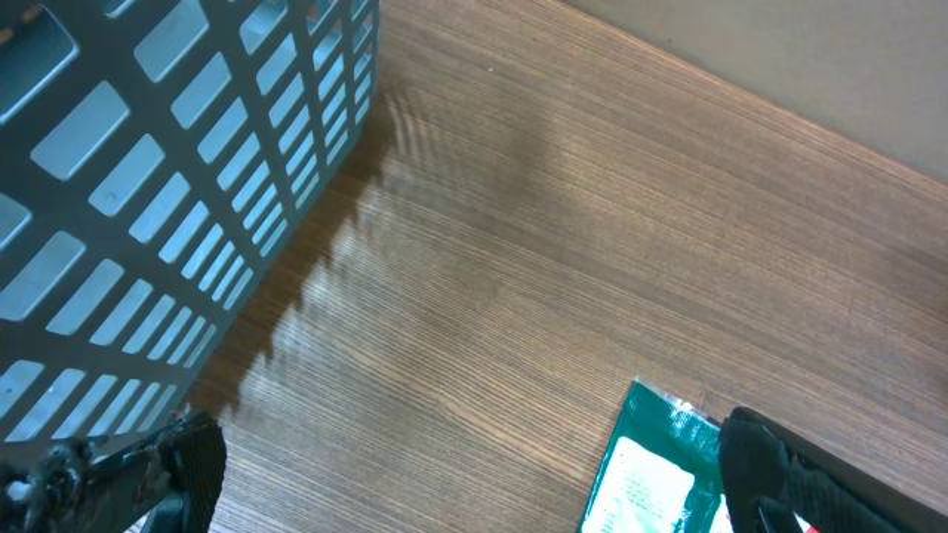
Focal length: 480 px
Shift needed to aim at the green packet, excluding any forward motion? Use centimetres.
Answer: right 11.4, then down 18.8
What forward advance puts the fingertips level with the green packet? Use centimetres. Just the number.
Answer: 13.6
